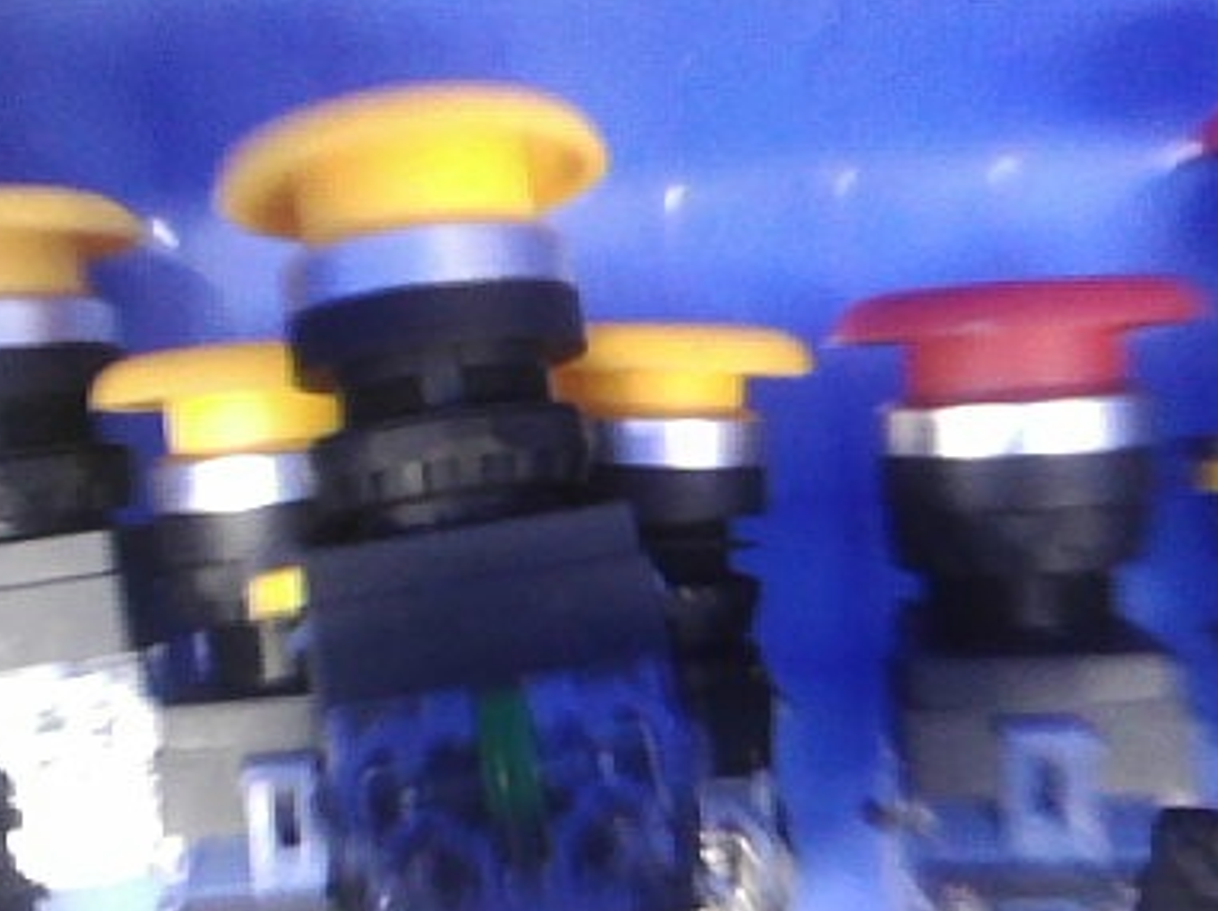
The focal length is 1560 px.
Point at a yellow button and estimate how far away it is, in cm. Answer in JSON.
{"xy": [410, 155], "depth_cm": 14.0}
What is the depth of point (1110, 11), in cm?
18.6
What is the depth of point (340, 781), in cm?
13.6
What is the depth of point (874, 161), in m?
0.189
